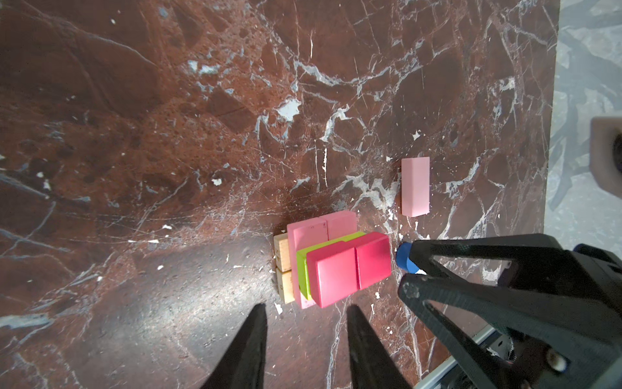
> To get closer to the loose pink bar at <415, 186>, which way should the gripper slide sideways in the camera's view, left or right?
right
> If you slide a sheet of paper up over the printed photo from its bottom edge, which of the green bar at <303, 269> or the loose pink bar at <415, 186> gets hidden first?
the green bar
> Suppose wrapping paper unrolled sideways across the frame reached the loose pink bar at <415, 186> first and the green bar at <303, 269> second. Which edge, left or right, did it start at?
right
